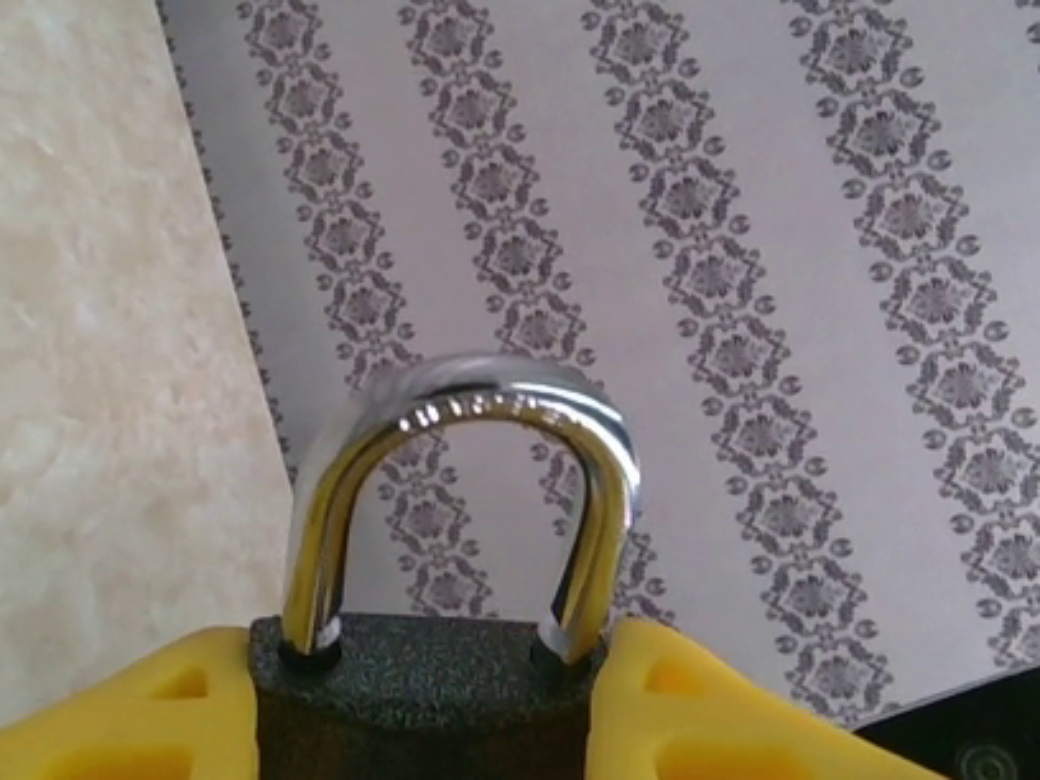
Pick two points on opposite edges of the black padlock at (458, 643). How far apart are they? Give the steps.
Actual size ~ 2.8 cm
Opposite edges: (283, 609), (598, 670)
Apparent size = sqrt((598 - 283)**2 + (670 - 609)**2) = 321 px
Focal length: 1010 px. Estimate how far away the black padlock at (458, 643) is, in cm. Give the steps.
Depth = focal length * actual size / apparent size = 1010 * 2.8 / 321 = 8.8 cm
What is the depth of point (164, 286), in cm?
68.8
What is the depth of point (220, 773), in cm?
6.7
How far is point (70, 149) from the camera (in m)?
0.638
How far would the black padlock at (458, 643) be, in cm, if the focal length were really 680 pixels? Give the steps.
Depth = focal length * actual size / apparent size = 680 * 2.8 / 321 = 5.9 cm
